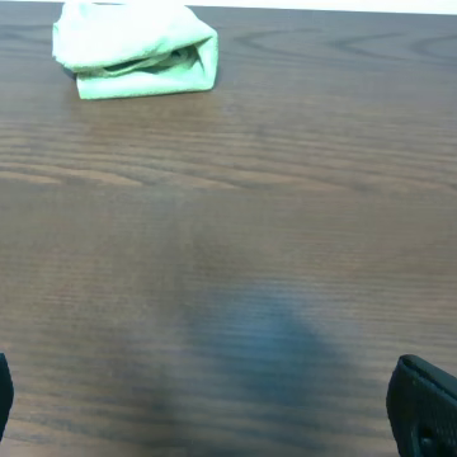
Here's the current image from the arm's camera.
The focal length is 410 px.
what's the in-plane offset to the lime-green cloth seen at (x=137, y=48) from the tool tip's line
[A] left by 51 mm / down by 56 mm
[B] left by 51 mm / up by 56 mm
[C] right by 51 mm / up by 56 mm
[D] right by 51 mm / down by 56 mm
[B] left by 51 mm / up by 56 mm
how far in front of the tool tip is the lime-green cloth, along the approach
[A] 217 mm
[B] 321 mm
[B] 321 mm
